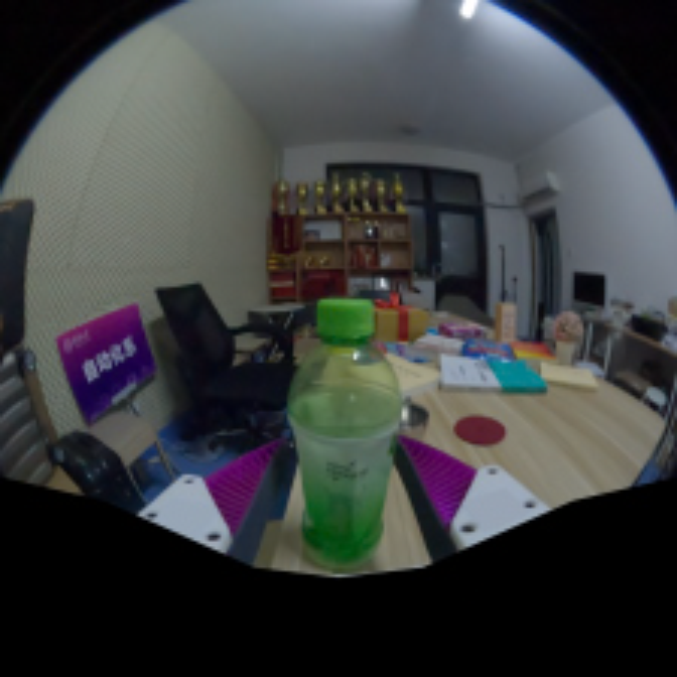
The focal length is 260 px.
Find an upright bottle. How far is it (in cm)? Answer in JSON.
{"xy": [346, 439], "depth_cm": 12.1}
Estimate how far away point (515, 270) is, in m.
3.175
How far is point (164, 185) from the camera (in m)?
1.129
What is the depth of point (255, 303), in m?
2.800
